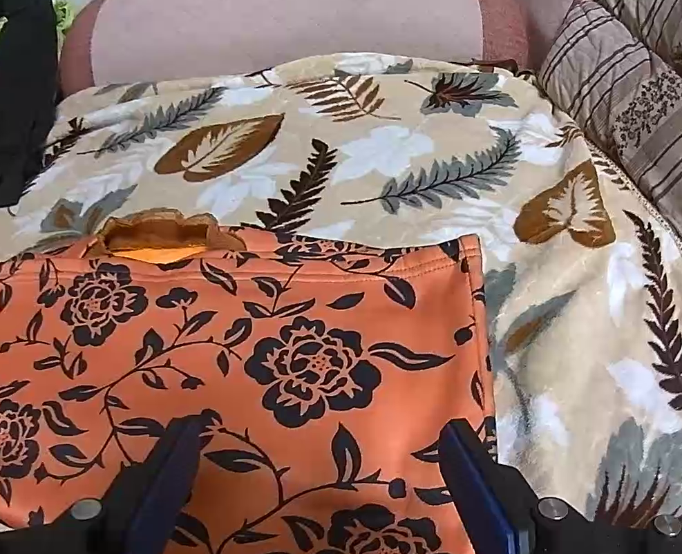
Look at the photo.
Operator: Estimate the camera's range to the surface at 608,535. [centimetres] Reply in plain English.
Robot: The surface at 608,535 has a depth from the camera of 6.2 centimetres.
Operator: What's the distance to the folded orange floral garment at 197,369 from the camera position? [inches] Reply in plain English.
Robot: Along the camera's viewing axis, the folded orange floral garment at 197,369 is 9.5 inches out.
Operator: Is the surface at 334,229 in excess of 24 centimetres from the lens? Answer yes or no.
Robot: yes
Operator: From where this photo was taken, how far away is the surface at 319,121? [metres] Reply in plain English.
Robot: From the viewpoint of this photo, the surface at 319,121 is 0.494 metres away.
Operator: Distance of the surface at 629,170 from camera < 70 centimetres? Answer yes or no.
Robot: yes
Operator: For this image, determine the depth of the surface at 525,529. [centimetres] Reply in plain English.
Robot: The surface at 525,529 lies at roughly 6.6 centimetres from the camera.
